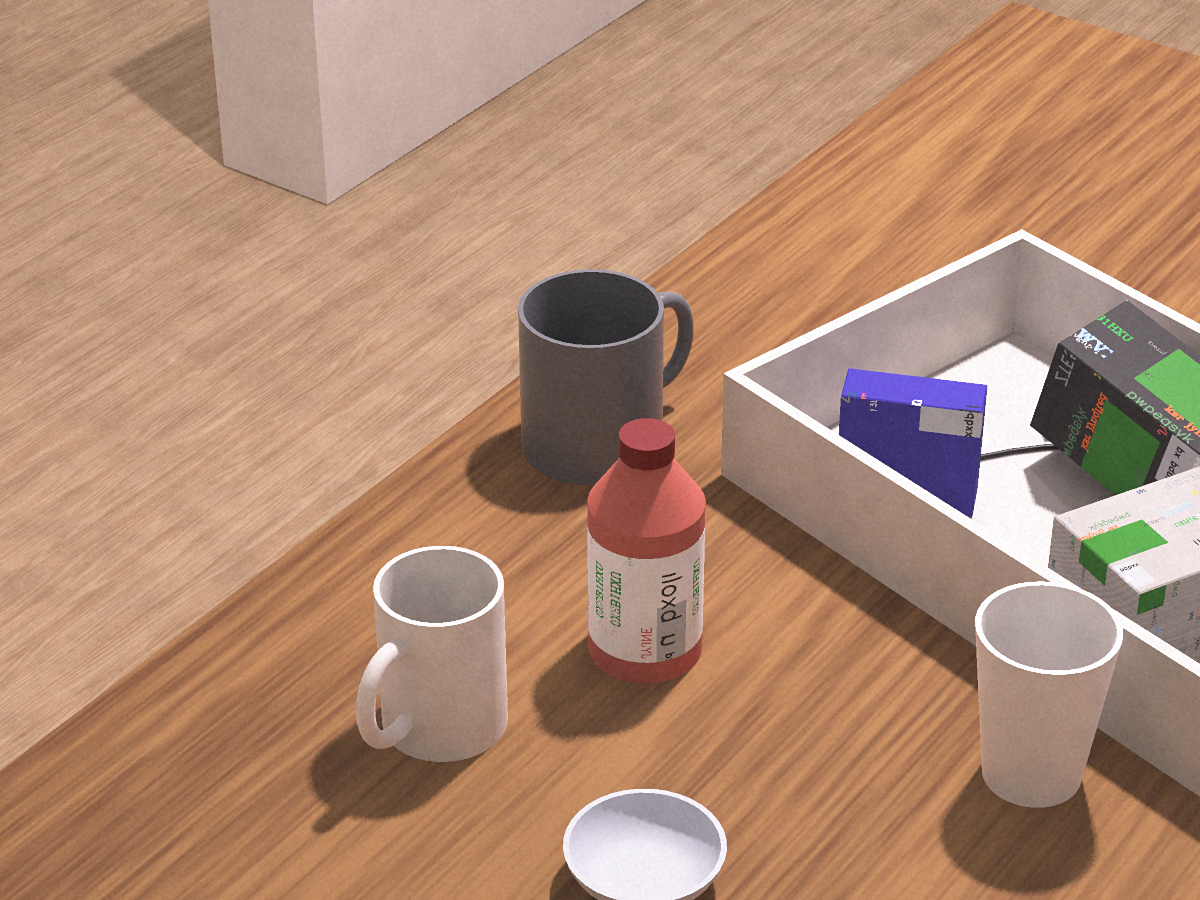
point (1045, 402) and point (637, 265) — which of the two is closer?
point (1045, 402)

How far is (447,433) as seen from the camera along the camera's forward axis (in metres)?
1.707

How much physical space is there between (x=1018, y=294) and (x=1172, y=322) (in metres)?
0.130

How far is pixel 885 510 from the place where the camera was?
1.553 metres

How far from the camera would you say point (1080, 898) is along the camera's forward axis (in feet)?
4.503

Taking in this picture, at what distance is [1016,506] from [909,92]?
21.00 inches

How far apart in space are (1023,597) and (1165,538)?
0.115 meters

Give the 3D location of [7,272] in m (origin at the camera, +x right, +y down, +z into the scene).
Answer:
(-0.694, -0.208, 3.180)

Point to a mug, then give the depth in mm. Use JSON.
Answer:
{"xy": [592, 379], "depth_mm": 1616}

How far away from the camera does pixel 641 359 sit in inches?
63.88

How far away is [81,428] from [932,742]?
1.638 meters

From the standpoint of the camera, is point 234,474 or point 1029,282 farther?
point 234,474

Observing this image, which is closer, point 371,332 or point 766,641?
point 766,641

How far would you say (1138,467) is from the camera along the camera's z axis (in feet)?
5.252

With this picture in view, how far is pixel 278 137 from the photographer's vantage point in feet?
10.800

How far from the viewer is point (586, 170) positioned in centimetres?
337.1

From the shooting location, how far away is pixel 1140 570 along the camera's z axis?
4.806 ft

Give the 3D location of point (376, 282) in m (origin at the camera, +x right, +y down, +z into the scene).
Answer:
(-0.260, -0.195, 3.159)
